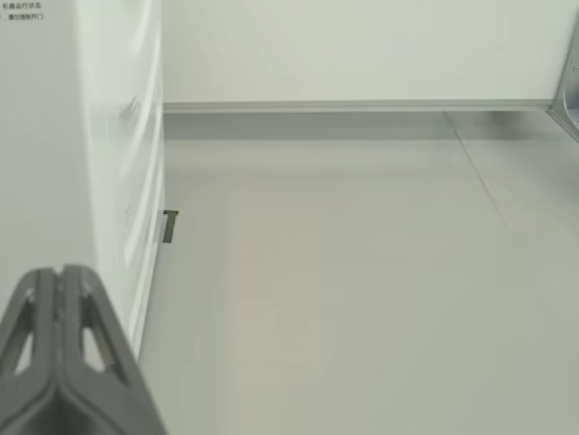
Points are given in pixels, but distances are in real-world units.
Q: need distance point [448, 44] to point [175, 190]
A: I'd say 46.8 cm.
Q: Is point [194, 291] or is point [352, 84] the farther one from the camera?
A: Point [352, 84], it's more distant.
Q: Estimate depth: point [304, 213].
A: Maybe 104.8 cm.
